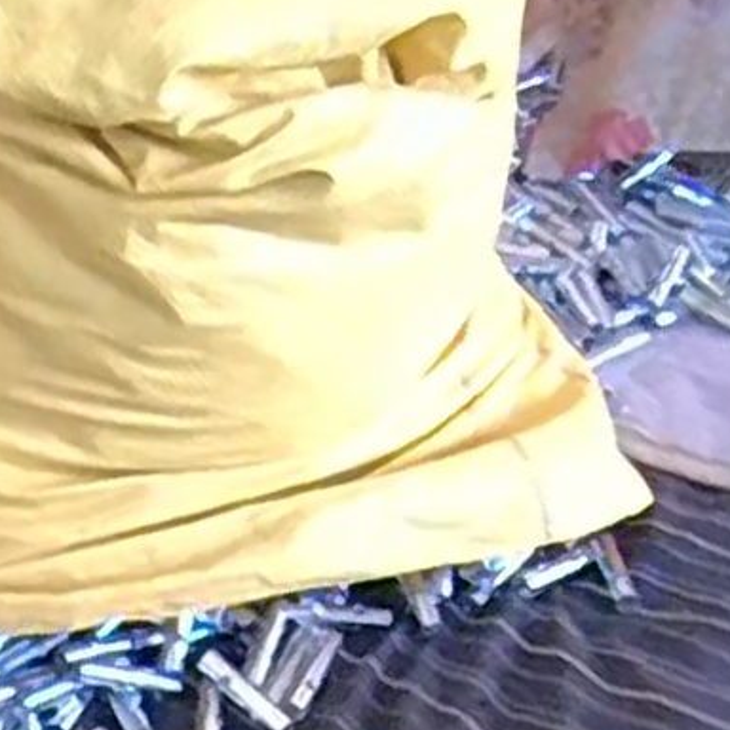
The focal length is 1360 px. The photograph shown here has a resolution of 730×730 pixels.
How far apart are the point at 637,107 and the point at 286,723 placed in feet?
1.446

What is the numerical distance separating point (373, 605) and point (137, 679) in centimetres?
10.4

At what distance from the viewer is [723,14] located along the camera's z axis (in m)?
0.766

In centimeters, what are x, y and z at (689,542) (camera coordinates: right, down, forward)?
(14.3, 7.9, 62.6)

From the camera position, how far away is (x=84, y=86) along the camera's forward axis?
43.3cm

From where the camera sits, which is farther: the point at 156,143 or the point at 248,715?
the point at 248,715

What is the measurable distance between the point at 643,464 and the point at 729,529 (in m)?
0.055

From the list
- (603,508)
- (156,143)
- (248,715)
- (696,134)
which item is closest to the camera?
(156,143)

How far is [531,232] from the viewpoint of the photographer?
82.6 cm

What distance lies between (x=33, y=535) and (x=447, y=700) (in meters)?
0.175

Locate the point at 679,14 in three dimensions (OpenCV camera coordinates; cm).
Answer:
(17.6, -19.8, 78.3)

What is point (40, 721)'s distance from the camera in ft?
1.748

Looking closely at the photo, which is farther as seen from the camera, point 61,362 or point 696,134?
point 696,134

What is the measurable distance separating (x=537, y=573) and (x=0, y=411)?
24.0 cm

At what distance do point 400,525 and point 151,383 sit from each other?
121 millimetres

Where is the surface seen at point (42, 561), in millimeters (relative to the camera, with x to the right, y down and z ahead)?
(-125, 77, 524)

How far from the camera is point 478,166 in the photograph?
1.806 ft

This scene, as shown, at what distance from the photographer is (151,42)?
0.431 m

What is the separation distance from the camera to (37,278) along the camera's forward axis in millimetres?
496

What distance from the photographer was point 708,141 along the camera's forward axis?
0.850 metres

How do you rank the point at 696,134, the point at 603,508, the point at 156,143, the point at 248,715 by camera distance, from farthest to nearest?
the point at 696,134, the point at 603,508, the point at 248,715, the point at 156,143

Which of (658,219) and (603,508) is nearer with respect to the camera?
(603,508)

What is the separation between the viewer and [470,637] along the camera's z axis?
57.5cm
